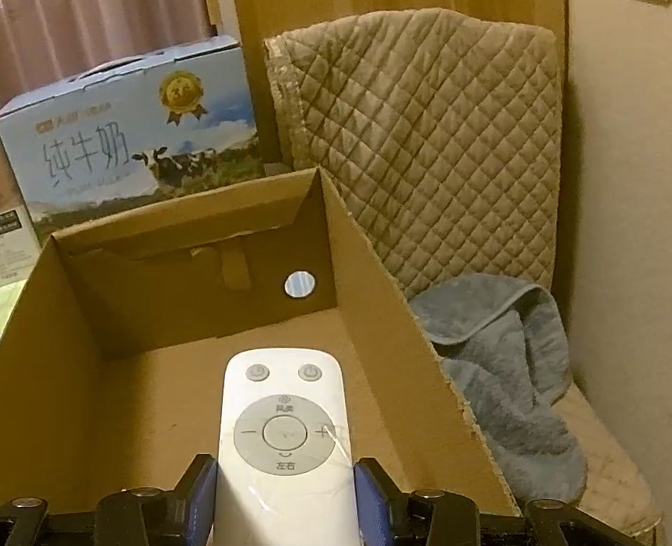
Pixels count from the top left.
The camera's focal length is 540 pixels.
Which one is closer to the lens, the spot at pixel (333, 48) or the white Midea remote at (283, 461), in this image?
The nearer one is the white Midea remote at (283, 461).
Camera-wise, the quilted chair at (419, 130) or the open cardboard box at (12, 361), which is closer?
The open cardboard box.
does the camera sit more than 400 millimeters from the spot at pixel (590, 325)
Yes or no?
Yes.
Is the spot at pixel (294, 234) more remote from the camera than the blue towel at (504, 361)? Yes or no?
No.
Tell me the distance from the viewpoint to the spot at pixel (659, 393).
I'd say 710 millimeters.
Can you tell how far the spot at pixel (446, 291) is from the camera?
I'd estimate 791 millimeters.
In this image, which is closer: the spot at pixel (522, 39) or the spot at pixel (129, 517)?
It's the spot at pixel (129, 517).
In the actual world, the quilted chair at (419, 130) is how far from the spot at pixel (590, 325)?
About 471 millimeters, straight-line.
